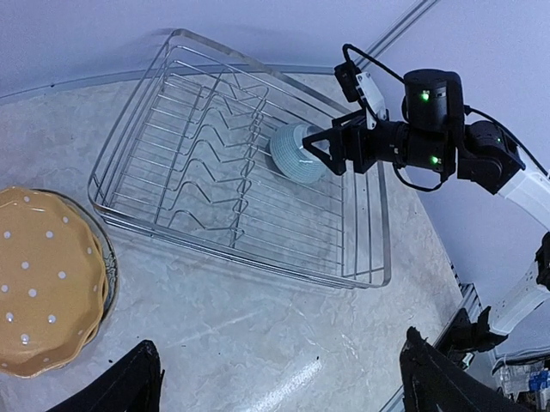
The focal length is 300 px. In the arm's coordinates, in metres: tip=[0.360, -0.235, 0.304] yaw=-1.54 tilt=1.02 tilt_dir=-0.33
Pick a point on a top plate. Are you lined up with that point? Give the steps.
Top plate: at (52, 266)
Where the gripper would land if lowered vertically: (157, 345)
Offset right in the picture ≈ -0.129 m
Offset up in the picture ≈ 0.063 m
Picture right, in the arm's axes = (cos(yaw), sin(yaw)) = (cos(-1.54), sin(-1.54)) = (0.031, -1.000)
Picture up, in the arm's axes = (-sin(yaw), cos(yaw)) = (1.000, 0.031)
Move = offset right · picture right + offset up · picture up = -0.129 · (0.031, -1.000) + 0.063 · (1.000, 0.031) = (0.059, 0.131) m
Goal = tip + move = (0.360, -0.235) + (0.059, 0.131) = (0.419, -0.104) m
Distance to move = √(0.059² + 0.131²) = 0.144 m
Lined up (within 0.02 m)? 0.144 ≥ 0.02, so no
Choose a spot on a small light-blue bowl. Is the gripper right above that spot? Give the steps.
Small light-blue bowl: at (296, 163)
Where the gripper would land if lowered vertically: (157, 345)
Offset right in the picture ≈ 0.172 m
Offset up in the picture ≈ 0.276 m
Picture right, in the arm's axes = (cos(yaw), sin(yaw)) = (cos(-1.54), sin(-1.54)) = (0.031, -1.000)
Picture up, in the arm's axes = (-sin(yaw), cos(yaw)) = (1.000, 0.031)
Move = offset right · picture right + offset up · picture up = 0.172 · (0.031, -1.000) + 0.276 · (1.000, 0.031) = (0.281, -0.163) m
Goal = tip + move = (0.360, -0.235) + (0.281, -0.163) = (0.641, -0.398) m
Distance to move = √(0.281² + (-0.163)²) = 0.325 m
Lined up (within 0.02 m)? 0.325 ≥ 0.02, so no
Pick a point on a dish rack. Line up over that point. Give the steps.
Dish rack: at (186, 175)
Where the gripper would land if lowered vertically: (157, 345)
Offset right in the picture ≈ 0.013 m
Offset up in the picture ≈ 0.240 m
Picture right, in the arm's axes = (cos(yaw), sin(yaw)) = (cos(-1.54), sin(-1.54)) = (0.031, -1.000)
Picture up, in the arm's axes = (-sin(yaw), cos(yaw)) = (1.000, 0.031)
Move = offset right · picture right + offset up · picture up = 0.013 · (0.031, -1.000) + 0.240 · (1.000, 0.031) = (0.240, -0.006) m
Goal = tip + move = (0.360, -0.235) + (0.240, -0.006) = (0.600, -0.241) m
Distance to move = √(0.240² + (-0.006)²) = 0.240 m
Lined up before moving (within 0.02 m)? 0.240 ≥ 0.02, so no
